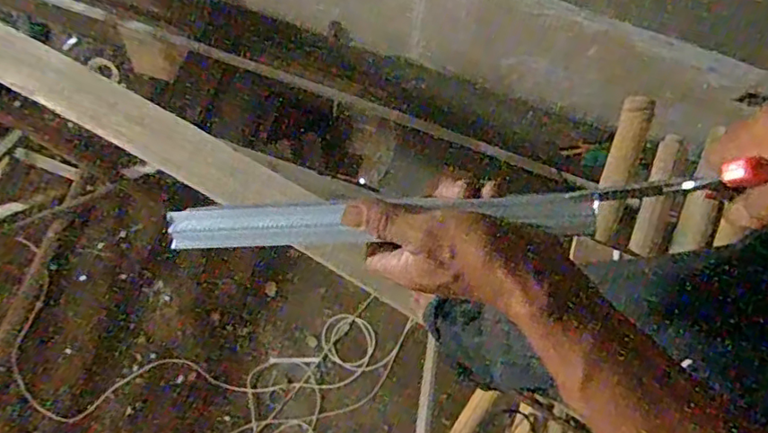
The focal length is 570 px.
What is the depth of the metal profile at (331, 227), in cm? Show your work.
Edge pixels: (166, 230), (594, 212)
Actual size ≈ 28.8 cm
Size in pixels = √((594 − 166)² + (230 − 212)²) = 428 px
Distance = focal length × actual size / size in pixels = 570 × 28.8 / 428 = 38.4 cm
